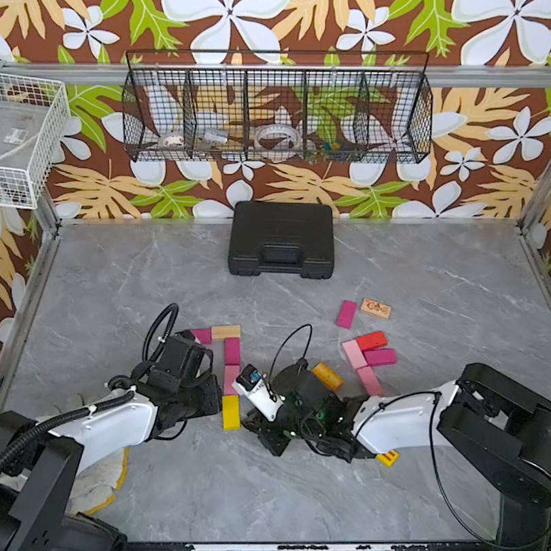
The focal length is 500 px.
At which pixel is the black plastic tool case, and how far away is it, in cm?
(310, 226), 116.9 cm
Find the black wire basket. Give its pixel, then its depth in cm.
(205, 104), 98.9 cm
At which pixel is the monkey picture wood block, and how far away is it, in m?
(370, 306), 1.059 m
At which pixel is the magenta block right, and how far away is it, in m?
(373, 357), 1.002 m
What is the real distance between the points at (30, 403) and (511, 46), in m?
1.115
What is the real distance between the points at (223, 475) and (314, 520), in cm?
16.8
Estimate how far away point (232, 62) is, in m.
0.947
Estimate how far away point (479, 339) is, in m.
1.028
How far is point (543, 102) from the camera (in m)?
1.017
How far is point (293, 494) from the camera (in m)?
0.837
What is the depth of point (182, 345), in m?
0.730
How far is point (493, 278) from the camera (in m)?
1.134
